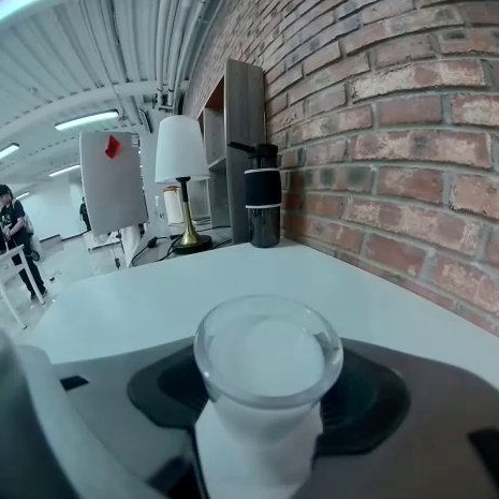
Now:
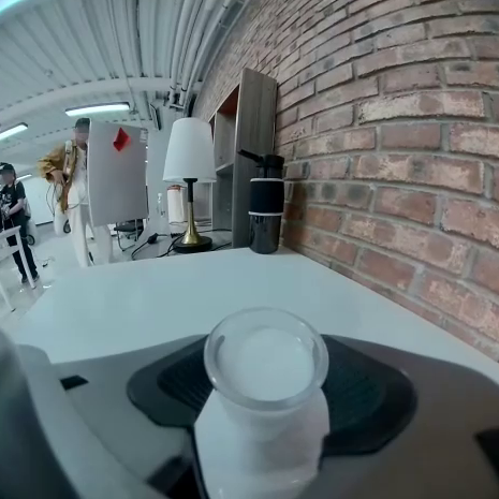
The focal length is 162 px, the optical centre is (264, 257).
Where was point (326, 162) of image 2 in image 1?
[322, 146]
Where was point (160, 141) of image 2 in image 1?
[152, 144]
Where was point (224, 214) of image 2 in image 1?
[223, 210]
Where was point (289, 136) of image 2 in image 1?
[280, 124]
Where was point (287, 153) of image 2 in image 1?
[280, 142]
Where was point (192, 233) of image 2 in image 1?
[191, 233]
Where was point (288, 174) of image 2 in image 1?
[283, 163]
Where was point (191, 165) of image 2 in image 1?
[182, 164]
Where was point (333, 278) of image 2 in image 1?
[339, 267]
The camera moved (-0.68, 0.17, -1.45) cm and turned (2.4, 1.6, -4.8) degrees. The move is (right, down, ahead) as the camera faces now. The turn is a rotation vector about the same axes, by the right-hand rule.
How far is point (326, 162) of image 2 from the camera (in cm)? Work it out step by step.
Match in image 1: (322, 146)
Lens distortion: too large to triangulate
Estimated depth: about 33.1 cm
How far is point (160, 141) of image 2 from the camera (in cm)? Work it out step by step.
Match in image 1: (152, 144)
Lens distortion: too large to triangulate
Estimated depth: about 291.1 cm
